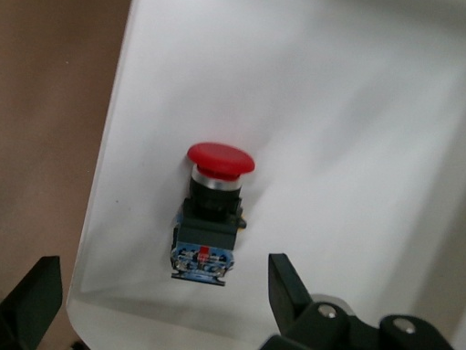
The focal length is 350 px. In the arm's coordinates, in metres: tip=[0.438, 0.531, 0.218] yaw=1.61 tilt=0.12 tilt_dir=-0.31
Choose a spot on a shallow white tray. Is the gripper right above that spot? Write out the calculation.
Shallow white tray: at (305, 75)
Spot straight below the gripper: (175, 199)
Error right in the image: about 0.080 m
Error up in the image: about 0.080 m
Image right, in the arm's axes = (cos(yaw), sin(yaw)) = (cos(1.61), sin(1.61)) = (-0.039, 0.999)
Image up, in the arm's axes = (-sin(yaw), cos(yaw)) = (-0.999, -0.039)
Move = error right * image right + error up * image up = 0.080 * (-0.039, 0.999) + 0.080 * (-0.999, -0.039) = (-0.083, 0.077) m
Target = tip + move = (0.438, 0.531) + (-0.083, 0.077) = (0.355, 0.608) m
Distance to move = sqrt((-0.083)^2 + 0.077^2) = 0.113 m
Lined up (within 0.02 m)? 0.113 >= 0.02, so no
